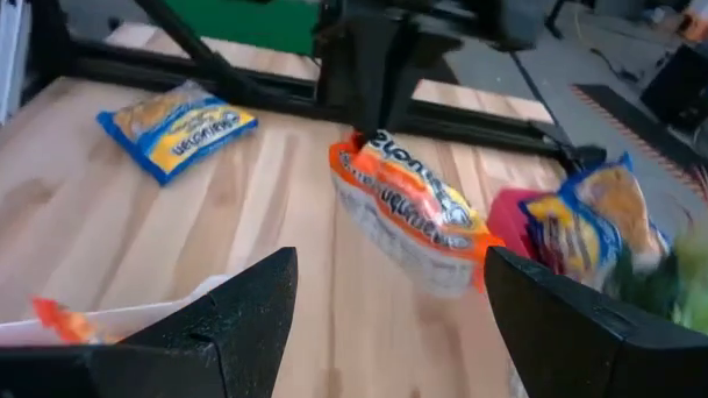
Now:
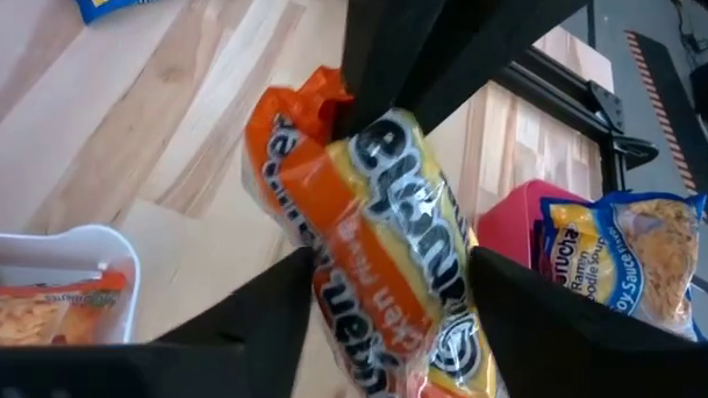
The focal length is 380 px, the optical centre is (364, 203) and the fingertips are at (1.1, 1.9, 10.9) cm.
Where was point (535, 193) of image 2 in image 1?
[510, 200]
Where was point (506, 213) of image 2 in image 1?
[495, 221]
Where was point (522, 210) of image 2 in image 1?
[507, 217]
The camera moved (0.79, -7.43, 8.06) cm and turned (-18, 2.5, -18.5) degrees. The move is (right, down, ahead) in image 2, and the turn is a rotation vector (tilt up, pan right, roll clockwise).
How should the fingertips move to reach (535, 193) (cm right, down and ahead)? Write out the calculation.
Same point in image 1: (510, 200)
Lens distortion: small
Corrected for the turn = (510, 200) rotated by (18, -2.5, 18.5) degrees = (509, 126)
Parallax in y = 126 − 193 = -67 px
Pixels from centre = 126 − 203 = -77 px
Depth = (focal length × move down − pixels from centre × move ahead) / parallax = (380 × (-7.43) − (-77) × 8.06) / (-67) = (-2823.4 − (-620.62)) / (-67) = -2202.78 / (-67) = 32.9 cm
Right of the camera = (x − centre x) × depth / focal length = (535 − 364) × 32.9 / 380 = 14.8 cm
Down from the camera = (y − centre y) × depth / focal length = (193 − 203) × 32.9 / 380 = -0.9 cm
From the fingertips = (right, down, depth) − fingertips = (14.8, -0.9, 32.9) − (1.1, 1.9, 10.9) = (13.7, -2.8, 22.0) cm
Between the fingers? no
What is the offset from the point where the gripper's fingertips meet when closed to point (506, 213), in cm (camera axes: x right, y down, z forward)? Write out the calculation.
Same point in image 1: (495, 221)
Lens distortion: small
Corrected for the turn = (495, 221) rotated by (18, -2.5, 18.5) degrees = (486, 141)
Parallax in y = 141 − 213 = -72 px
Pixels from centre = 141 − 203 = -62 px
Depth = (focal length × move down − pixels from centre × move ahead) / parallax = (380 × (-7.43) − (-62) × 8.06) / (-72) = (-2823.4 − (-499.72)) / (-72) = -2323.68 / (-72) = 32.3 cm
Right of the camera = (x − centre x) × depth / focal length = (506 − 364) × 32.3 / 380 = 12.1 cm
Down from the camera = (y − centre y) × depth / focal length = (213 − 203) × 32.3 / 380 = 0.8 cm
From the fingertips = (right, down, depth) − fingertips = (12.1, 0.8, 32.3) − (1.1, 1.9, 10.9) = (11.0, -1.1, 21.4) cm
Between the fingers? no
